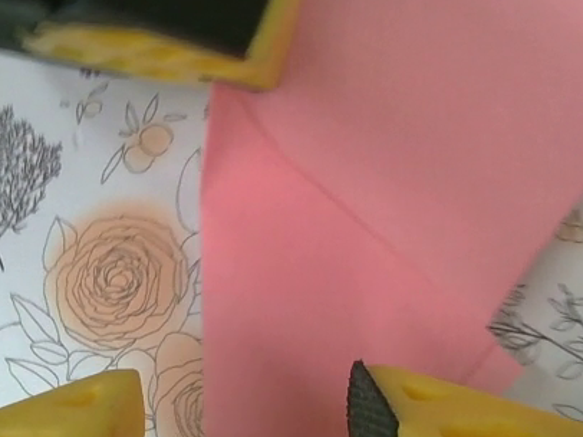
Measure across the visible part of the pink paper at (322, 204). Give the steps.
Real span ≈ 8.6 cm
Edges: (209, 145), (502, 299)
Span in the image = √((502 - 209)² + (299 - 145)²) = 331 px
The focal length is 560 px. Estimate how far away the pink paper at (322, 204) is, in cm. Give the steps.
Distance from the camera = focal length × real span / span in the image = 560 × 8.6 / 331 = 14.5 cm
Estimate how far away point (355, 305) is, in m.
0.140
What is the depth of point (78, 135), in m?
0.176
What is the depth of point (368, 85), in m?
0.162
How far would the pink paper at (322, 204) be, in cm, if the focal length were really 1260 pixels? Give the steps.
Distance from the camera = focal length × real span / span in the image = 1260 × 8.6 / 331 = 32.7 cm
